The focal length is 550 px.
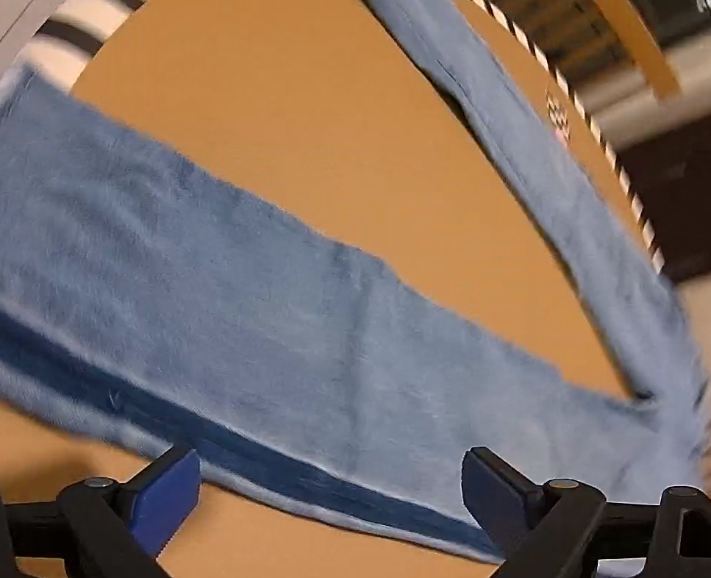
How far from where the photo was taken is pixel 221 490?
0.21m

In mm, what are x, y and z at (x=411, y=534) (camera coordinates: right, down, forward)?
(29, 122, 260)

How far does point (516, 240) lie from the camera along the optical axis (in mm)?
407

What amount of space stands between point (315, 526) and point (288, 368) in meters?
0.07

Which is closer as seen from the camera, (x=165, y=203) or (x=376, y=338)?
(x=165, y=203)

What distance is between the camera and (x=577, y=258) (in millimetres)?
462

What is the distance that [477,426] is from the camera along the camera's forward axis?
1.013 ft

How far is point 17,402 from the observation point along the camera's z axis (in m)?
0.16

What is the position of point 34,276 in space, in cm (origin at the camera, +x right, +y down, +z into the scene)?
(-11.1, -0.6, 17.1)

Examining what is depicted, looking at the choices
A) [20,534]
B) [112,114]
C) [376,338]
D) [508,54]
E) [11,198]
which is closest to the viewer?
[20,534]

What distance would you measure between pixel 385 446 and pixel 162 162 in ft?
0.55

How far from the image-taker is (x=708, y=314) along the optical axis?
1.34m

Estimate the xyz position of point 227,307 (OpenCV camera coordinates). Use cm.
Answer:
(-5.3, 0.7, 22.9)

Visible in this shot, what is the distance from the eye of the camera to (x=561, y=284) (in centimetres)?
43.8

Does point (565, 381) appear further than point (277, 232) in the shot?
Yes

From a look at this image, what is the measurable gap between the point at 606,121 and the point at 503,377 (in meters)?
2.29

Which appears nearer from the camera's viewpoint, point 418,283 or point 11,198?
point 11,198

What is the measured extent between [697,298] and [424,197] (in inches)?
55.31

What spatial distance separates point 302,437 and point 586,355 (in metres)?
0.29

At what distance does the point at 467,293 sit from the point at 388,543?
163mm

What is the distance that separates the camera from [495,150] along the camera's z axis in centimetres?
42.1

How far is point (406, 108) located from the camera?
0.36 metres

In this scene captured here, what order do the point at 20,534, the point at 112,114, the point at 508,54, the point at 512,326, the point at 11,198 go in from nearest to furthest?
1. the point at 20,534
2. the point at 11,198
3. the point at 112,114
4. the point at 512,326
5. the point at 508,54
